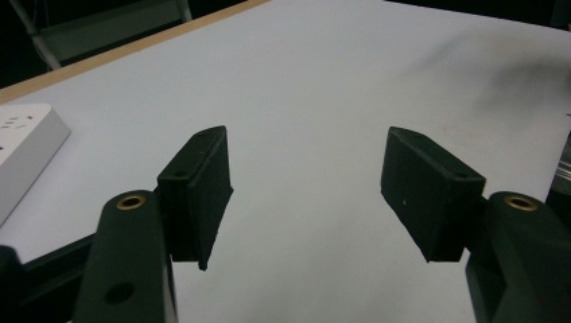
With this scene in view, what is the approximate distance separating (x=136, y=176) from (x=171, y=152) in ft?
0.122

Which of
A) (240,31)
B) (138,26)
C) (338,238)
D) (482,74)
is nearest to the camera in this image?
(338,238)

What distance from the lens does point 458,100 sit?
306 millimetres

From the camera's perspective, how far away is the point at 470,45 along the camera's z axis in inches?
15.62

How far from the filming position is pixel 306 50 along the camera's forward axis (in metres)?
0.413

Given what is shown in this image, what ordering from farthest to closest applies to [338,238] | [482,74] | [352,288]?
[482,74]
[338,238]
[352,288]

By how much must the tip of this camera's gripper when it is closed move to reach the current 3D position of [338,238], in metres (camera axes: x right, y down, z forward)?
(0.026, 0.050, 0.087)

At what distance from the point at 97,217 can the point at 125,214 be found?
19.0 cm

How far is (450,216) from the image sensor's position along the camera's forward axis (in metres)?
0.077

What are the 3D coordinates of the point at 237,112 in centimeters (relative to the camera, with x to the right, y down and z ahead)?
(-5.1, -5.3, 31.4)

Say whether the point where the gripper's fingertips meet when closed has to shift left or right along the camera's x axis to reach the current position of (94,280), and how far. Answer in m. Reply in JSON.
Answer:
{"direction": "left", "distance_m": 0.044}

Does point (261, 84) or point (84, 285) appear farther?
point (261, 84)

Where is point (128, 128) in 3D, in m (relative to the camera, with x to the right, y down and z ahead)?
(-0.164, -0.035, 0.303)

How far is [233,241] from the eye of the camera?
20.1 centimetres

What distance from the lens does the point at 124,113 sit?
324 mm

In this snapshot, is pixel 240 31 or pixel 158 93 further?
pixel 240 31

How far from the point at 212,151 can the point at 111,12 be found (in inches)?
73.63

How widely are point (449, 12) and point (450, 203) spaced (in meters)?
0.543

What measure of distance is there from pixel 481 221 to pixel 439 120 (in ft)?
0.781

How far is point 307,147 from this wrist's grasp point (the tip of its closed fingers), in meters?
0.157

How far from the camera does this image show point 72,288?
6.5cm

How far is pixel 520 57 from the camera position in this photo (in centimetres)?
36.6

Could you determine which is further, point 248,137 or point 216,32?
point 216,32

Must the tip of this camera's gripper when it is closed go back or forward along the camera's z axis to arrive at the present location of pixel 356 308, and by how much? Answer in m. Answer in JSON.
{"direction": "forward", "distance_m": 0.054}

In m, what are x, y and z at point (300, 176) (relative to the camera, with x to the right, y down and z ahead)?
(0.013, 0.013, 0.241)

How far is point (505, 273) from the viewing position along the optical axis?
0.059 meters

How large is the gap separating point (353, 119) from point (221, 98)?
150 mm
